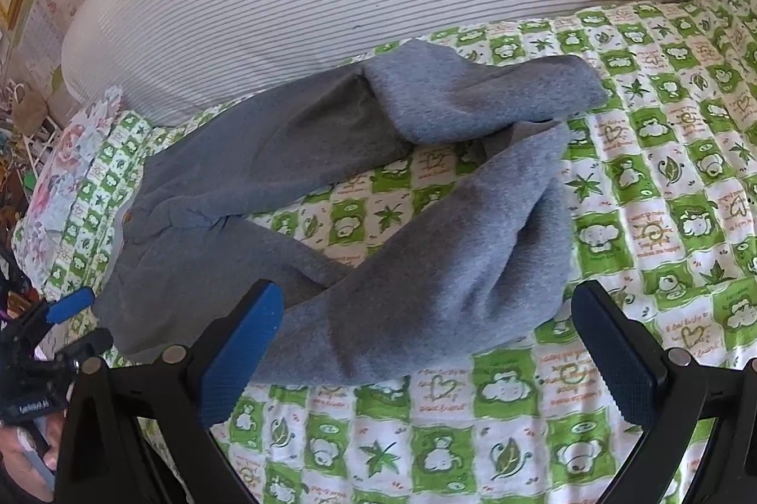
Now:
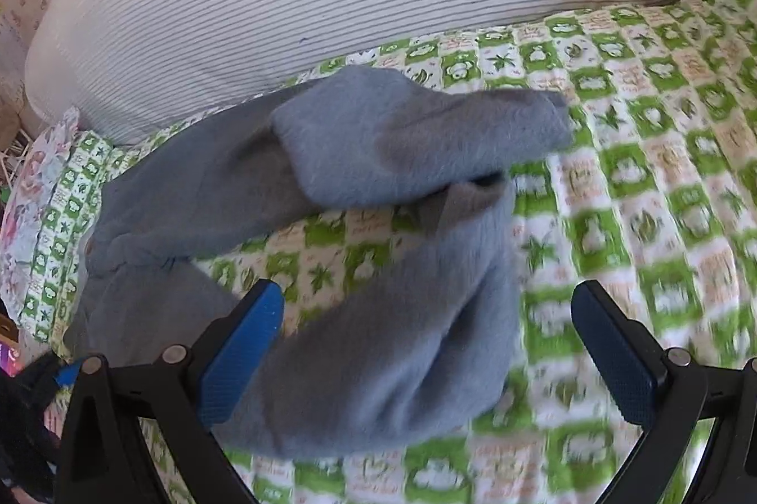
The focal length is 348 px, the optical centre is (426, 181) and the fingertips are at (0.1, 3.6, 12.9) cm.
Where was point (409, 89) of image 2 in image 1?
[464, 65]
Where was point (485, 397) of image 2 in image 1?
[551, 299]
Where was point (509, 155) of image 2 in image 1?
[559, 104]
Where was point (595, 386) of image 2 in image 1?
[642, 295]
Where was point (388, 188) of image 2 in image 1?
[465, 123]
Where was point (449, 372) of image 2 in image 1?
[521, 269]
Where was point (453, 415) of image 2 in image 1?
[526, 309]
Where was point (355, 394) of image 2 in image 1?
[431, 303]
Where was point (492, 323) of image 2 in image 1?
[553, 232]
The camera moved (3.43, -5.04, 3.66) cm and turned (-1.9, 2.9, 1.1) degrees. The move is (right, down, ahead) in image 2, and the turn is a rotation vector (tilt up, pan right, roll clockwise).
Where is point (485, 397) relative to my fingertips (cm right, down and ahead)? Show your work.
Same point in image 1: (551, 299)
Lens distortion: too large to triangulate
Depth by eye: about 15.7 cm
Right of the camera: about 3.2 cm
Down from the camera: about 11.5 cm
Offset = (right, down, depth) - fingertips = (3.2, 11.5, 15.7) - (0.1, 3.6, 12.9) = (3.1, 7.9, 2.8) cm
Would closing now pinch that exact spot? no
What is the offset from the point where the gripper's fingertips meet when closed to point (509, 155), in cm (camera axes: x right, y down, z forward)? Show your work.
Same point in image 1: (559, 104)
Lens distortion: too large to triangulate
Depth by eye: about 20.4 cm
Right of the camera: about 5.0 cm
Down from the camera: about -1.6 cm
Offset = (right, down, depth) - fingertips = (5.0, -1.6, 20.4) - (0.1, 3.6, 12.9) = (4.9, -5.2, 7.5) cm
Would closing now pinch that exact spot? no
